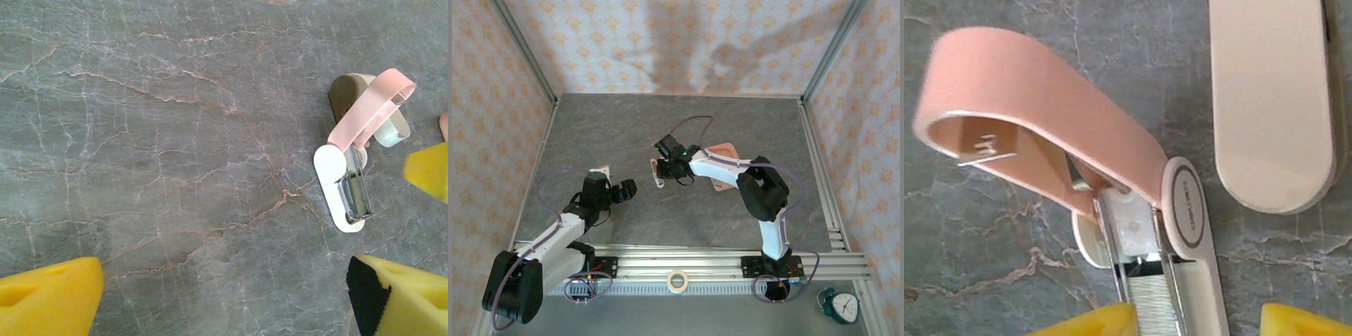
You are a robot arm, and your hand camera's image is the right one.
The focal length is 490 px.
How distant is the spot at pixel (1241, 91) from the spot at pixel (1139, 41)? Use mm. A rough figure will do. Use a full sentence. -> The direct distance between the spot at pixel (1139, 41) and the spot at pixel (1241, 91) works out to 57 millimeters.
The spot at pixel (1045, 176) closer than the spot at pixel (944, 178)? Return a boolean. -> true
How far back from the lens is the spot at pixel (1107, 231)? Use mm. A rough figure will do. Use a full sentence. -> The scene depth at the spot at pixel (1107, 231) is 126 millimeters.
